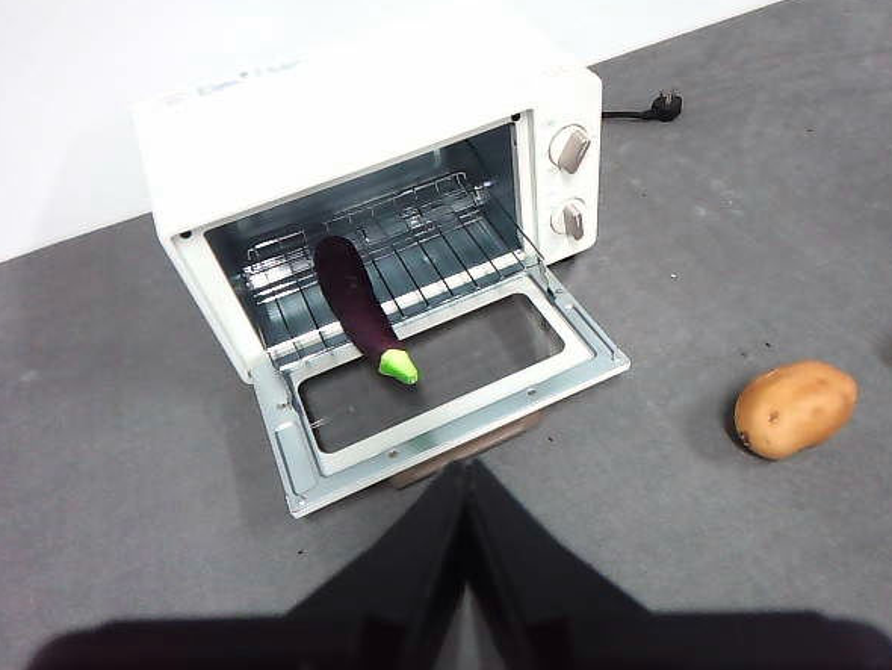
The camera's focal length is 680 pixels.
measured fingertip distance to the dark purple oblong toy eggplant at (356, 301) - 0.429 metres
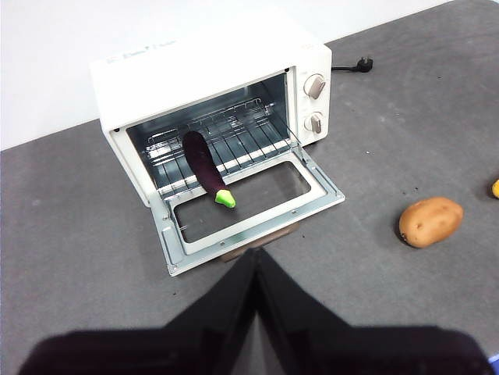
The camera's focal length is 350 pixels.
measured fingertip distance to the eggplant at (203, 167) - 0.425 metres
